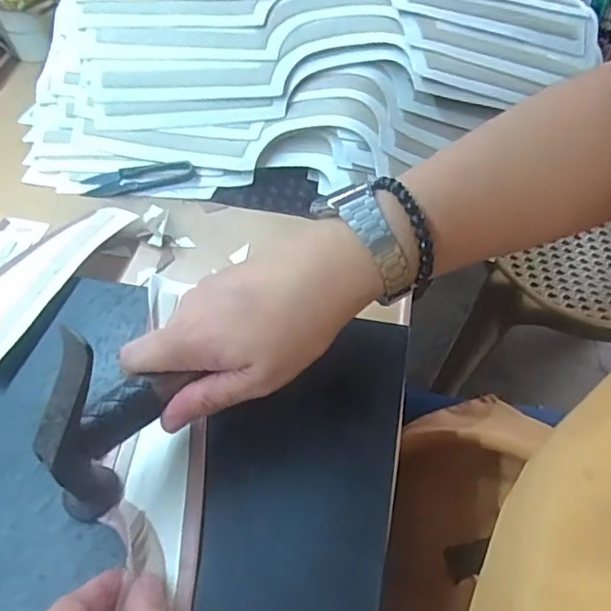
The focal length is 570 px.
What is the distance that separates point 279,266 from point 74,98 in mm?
336

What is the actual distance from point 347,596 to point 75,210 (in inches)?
14.62

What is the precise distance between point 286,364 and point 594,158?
0.652 feet

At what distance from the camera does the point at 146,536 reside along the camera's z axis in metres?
0.302

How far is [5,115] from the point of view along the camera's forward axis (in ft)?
1.858

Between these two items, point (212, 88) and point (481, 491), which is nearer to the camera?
point (481, 491)

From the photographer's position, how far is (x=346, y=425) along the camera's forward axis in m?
0.350

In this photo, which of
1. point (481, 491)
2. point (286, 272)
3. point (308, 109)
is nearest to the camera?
point (286, 272)

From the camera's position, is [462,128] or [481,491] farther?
[462,128]

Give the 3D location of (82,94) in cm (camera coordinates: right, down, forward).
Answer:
(-19.8, -18.8, 50.8)

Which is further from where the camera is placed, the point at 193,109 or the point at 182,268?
the point at 193,109

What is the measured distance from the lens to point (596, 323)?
0.898 meters

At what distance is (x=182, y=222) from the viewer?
1.555 feet

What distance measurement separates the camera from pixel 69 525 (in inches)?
12.16

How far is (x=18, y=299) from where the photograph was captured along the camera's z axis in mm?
387

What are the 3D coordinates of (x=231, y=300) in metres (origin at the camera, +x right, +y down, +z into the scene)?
(-0.037, -0.003, 0.288)

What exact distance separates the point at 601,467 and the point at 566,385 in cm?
121.5

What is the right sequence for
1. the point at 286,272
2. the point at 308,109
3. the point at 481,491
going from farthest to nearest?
the point at 308,109
the point at 481,491
the point at 286,272

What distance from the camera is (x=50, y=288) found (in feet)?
1.291

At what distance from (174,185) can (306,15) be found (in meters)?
0.180

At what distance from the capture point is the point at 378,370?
1.207 feet

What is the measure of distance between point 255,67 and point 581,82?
0.267 meters

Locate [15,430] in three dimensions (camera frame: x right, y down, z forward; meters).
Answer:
(-0.172, 0.075, 0.340)
